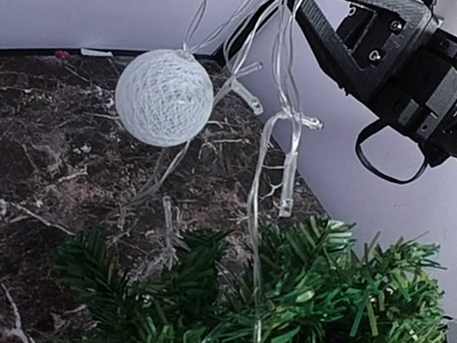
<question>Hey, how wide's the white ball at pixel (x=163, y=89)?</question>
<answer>0.051m</answer>
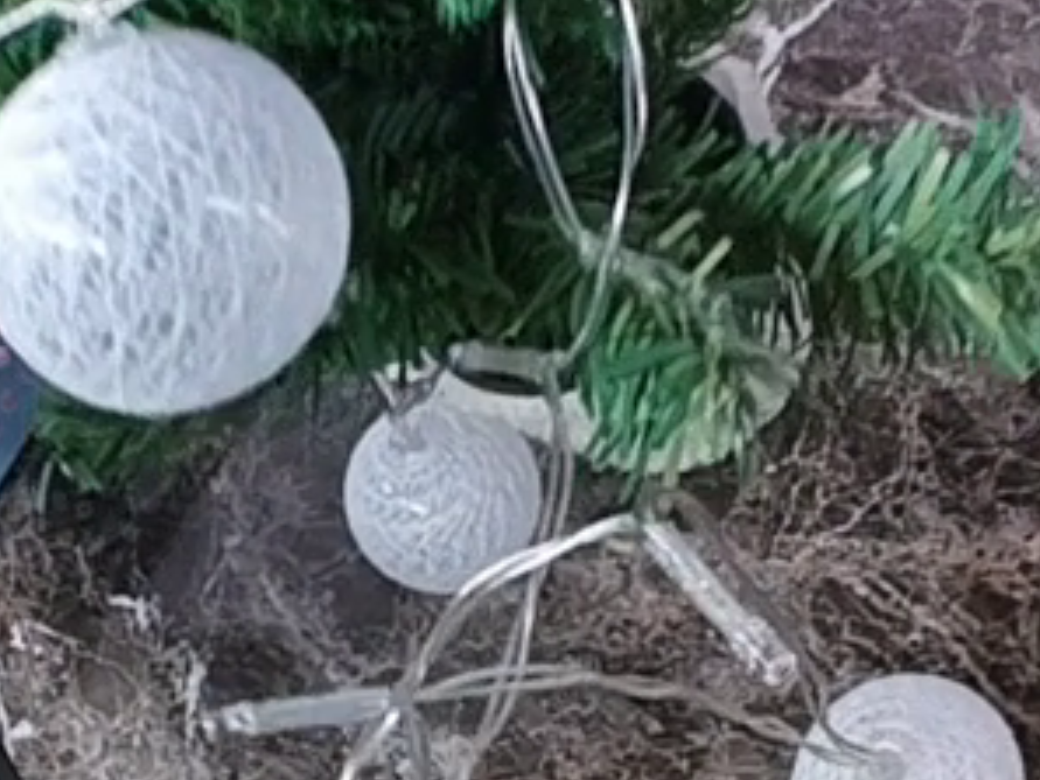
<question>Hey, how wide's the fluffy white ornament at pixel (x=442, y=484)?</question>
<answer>0.047m</answer>
